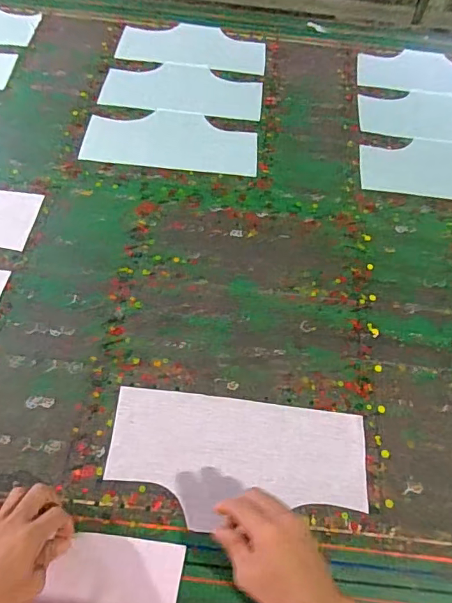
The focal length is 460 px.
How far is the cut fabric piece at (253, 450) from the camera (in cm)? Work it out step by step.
Opposite edges: (107, 455), (367, 487)
Real span ~ 31.4 cm
Apparent span = sqrt((367 - 107)**2 + (487 - 455)**2) = 262 px
Distance = focal length * real span / apparent span = 460 * 31.4 / 262 = 55.1 cm
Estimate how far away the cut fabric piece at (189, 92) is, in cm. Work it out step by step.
Opposite edges: (104, 81), (262, 98)
Real span ~ 31.4 cm
Apparent span = sqrt((262 - 104)**2 + (98 - 81)**2) = 159 px
Distance = focal length * real span / apparent span = 460 * 31.4 / 159 = 90.8 cm
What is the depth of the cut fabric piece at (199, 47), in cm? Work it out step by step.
Opposite edges: (120, 37), (265, 54)
Real span ~ 31.4 cm
Apparent span = sqrt((265 - 120)**2 + (54 - 37)**2) = 146 px
Distance = focal length * real span / apparent span = 460 * 31.4 / 146 = 98.9 cm
